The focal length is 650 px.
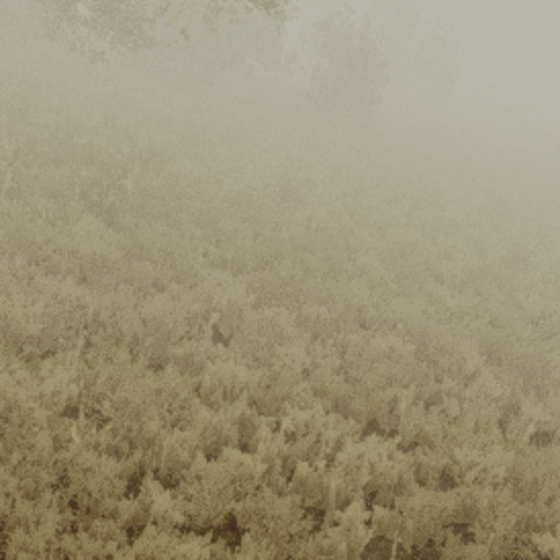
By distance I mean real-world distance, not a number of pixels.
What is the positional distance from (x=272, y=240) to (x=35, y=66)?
1105cm

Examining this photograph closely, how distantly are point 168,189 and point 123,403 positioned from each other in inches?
214

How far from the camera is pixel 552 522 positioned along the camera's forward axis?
219 inches

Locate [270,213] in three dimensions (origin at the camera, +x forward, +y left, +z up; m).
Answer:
(11.10, 0.08, 1.12)

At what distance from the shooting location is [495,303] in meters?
9.96

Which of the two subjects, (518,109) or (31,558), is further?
(518,109)

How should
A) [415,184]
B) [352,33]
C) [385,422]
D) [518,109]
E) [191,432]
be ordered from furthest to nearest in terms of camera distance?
1. [518,109]
2. [352,33]
3. [415,184]
4. [385,422]
5. [191,432]

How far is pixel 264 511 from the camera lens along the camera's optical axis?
16.2 feet

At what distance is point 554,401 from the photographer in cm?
722

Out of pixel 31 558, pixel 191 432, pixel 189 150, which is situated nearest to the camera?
pixel 31 558

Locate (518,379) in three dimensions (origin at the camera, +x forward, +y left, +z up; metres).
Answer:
(7.81, -2.98, -1.24)

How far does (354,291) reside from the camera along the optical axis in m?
8.74

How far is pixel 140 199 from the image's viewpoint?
10.8 meters

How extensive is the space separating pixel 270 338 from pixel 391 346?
140 cm

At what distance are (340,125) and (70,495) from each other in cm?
1882

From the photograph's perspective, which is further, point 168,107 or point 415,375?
point 168,107

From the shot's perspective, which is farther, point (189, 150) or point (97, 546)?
point (189, 150)

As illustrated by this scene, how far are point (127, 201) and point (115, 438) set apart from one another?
599cm

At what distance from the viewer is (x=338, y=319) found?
8.57 m

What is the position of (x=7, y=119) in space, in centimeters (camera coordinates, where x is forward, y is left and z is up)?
(1321, 487, 300)

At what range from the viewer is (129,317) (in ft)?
22.7

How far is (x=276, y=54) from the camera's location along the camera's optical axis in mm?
23831

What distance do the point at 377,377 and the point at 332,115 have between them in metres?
18.8
